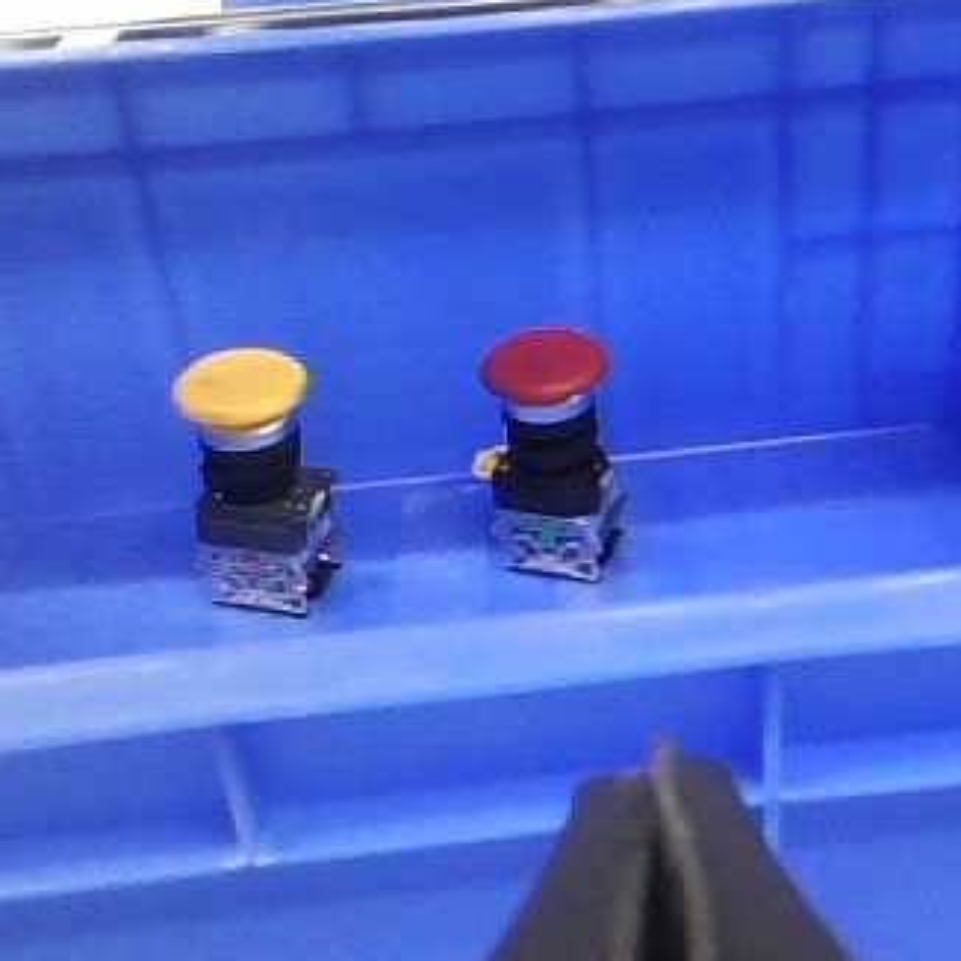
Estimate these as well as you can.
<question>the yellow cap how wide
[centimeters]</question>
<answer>3.6</answer>
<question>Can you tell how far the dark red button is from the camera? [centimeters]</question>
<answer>41.3</answer>
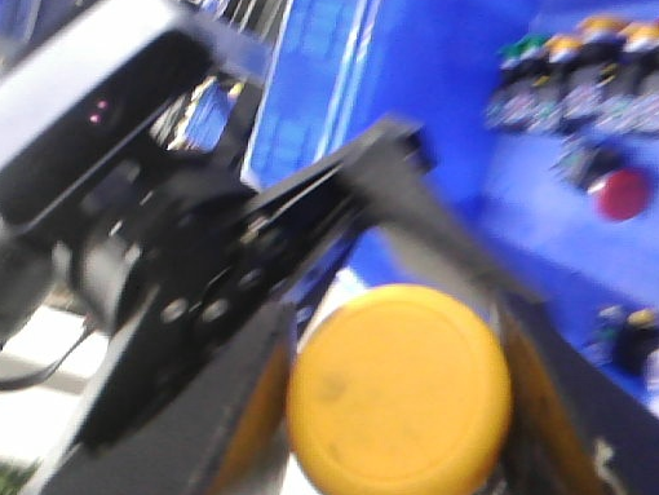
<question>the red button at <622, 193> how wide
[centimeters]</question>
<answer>3.5</answer>
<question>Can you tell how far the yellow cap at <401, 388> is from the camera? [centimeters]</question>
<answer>9.9</answer>
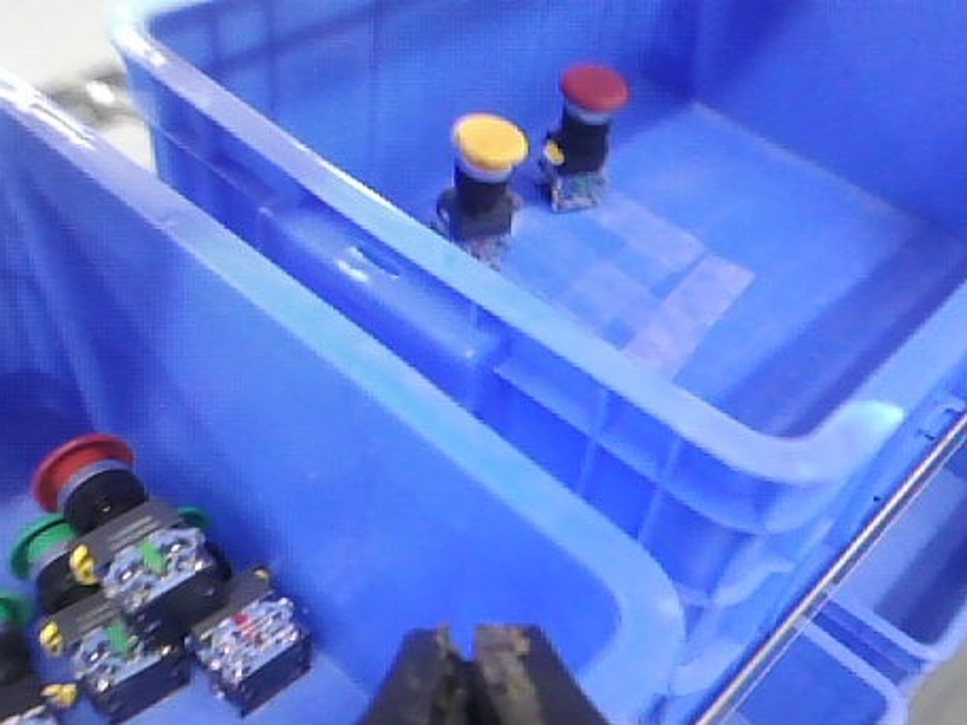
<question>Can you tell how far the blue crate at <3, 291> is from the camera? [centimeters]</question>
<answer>42.1</answer>
